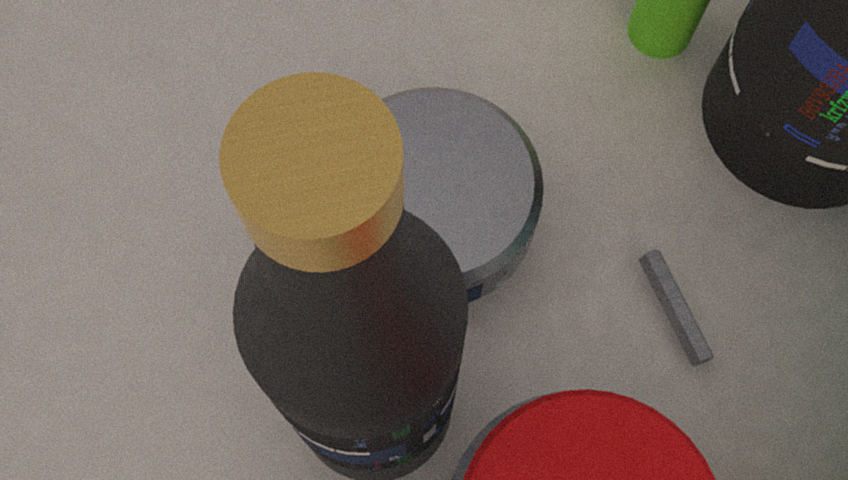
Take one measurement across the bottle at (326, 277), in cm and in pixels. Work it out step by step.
True size ≈ 5.5 cm
Edge pixels: (237, 285), (459, 266)
Size in the image = √((459 - 237)² + (285 - 266)²) = 223 px
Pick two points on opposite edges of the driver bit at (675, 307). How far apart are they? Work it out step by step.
True size ≈ 4.8 cm
Edge pixels: (648, 252), (703, 362)
Size in the image = √((703 - 648)² + (362 - 252)²) = 123 px
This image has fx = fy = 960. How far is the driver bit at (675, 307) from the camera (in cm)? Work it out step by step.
Depth = focal length · true size / size in the image = 960 · 4.8 / 123 = 37.5 cm
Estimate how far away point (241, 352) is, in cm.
23.9
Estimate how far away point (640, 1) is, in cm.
40.6
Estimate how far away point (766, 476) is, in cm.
36.5
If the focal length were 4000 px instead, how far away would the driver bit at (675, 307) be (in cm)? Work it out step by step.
Depth = focal length · true size / size in the image = 4000 · 4.8 / 123 = 156.1 cm
